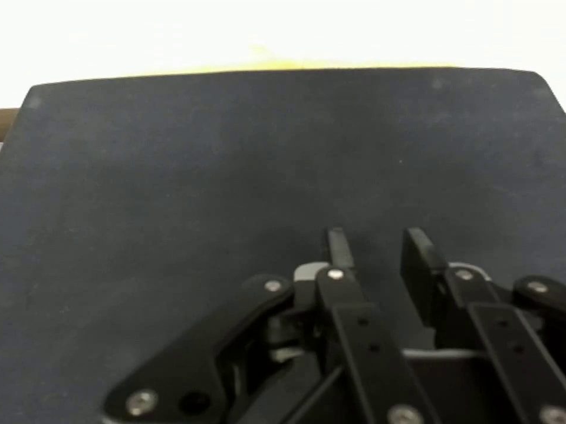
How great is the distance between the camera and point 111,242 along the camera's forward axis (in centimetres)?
21.3

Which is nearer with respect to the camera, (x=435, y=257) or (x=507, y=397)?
(x=507, y=397)

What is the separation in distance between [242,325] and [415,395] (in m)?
0.044

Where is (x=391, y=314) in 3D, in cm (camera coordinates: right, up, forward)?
(4.7, -4.5, 18.6)

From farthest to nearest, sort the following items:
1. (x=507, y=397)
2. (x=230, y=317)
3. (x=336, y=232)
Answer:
(x=336, y=232)
(x=230, y=317)
(x=507, y=397)

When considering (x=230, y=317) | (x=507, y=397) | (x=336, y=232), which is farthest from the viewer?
(x=336, y=232)

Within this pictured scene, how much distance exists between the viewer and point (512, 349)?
0.087 meters

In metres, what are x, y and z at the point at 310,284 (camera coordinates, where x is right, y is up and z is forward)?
(0.008, -0.022, 0.130)

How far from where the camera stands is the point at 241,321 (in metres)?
0.105

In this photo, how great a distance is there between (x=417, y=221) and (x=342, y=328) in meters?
0.133

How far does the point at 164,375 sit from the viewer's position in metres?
0.088

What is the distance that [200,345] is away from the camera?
96 millimetres

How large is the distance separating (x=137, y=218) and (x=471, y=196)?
17.0 centimetres

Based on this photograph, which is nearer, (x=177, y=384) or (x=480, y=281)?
(x=177, y=384)

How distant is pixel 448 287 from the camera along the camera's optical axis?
0.410ft

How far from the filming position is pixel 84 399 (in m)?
0.171

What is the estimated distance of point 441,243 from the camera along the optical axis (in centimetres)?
20.6

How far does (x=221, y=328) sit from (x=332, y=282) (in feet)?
0.120

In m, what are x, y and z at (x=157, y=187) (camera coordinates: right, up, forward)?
(-0.066, 0.013, 0.231)

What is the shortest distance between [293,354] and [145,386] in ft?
0.160

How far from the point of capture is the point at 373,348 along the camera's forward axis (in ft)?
0.287

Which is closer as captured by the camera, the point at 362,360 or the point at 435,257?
the point at 362,360

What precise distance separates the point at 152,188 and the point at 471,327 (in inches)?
6.96
